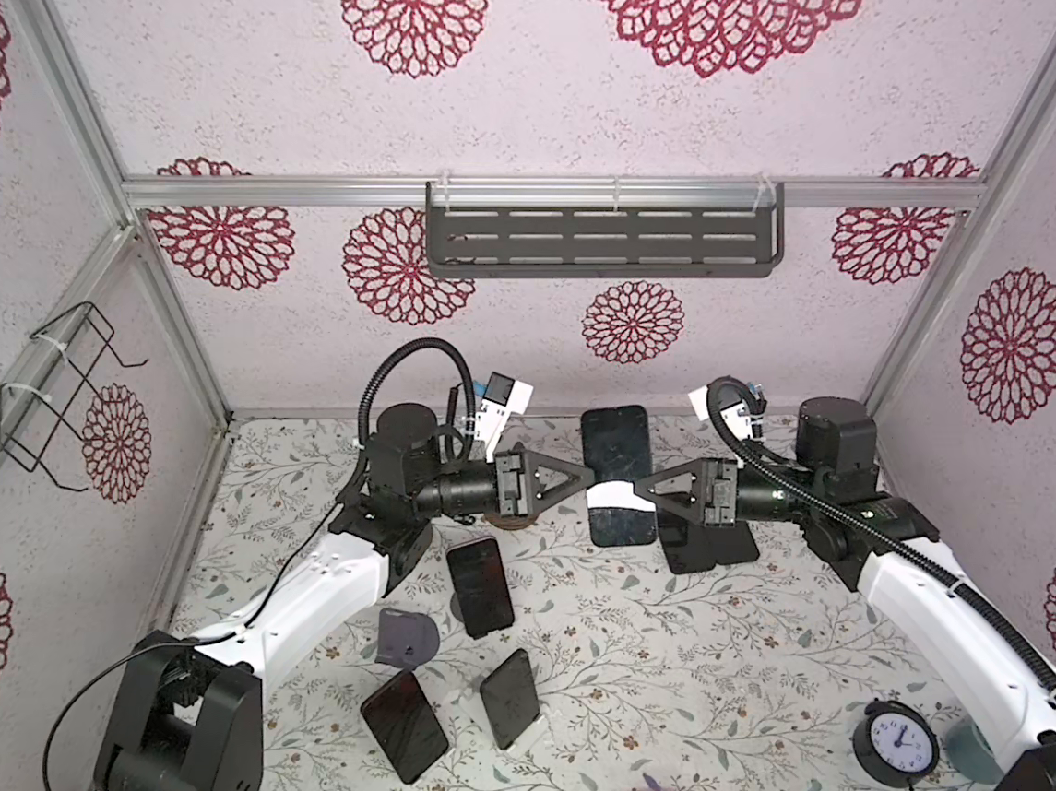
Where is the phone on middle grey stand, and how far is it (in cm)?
(480, 583), 90.5 cm
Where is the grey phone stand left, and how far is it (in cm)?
(407, 640), 90.6 cm
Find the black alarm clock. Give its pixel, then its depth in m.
(893, 745), 0.838 m
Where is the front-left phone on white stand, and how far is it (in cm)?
(413, 737), 98.1 cm
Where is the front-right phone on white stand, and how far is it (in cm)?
(509, 697), 93.2 cm
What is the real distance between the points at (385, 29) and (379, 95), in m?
0.074
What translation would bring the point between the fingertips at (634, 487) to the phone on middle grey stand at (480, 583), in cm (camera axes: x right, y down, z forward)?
-17.1, 12.9, 18.6
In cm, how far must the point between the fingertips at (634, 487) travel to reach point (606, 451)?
4.8
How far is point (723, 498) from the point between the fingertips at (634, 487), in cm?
10.3
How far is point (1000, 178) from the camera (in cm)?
92.2
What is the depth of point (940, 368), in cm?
109.3
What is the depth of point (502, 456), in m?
0.665
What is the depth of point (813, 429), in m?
0.617
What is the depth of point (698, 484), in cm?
68.5
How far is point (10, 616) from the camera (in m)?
0.768
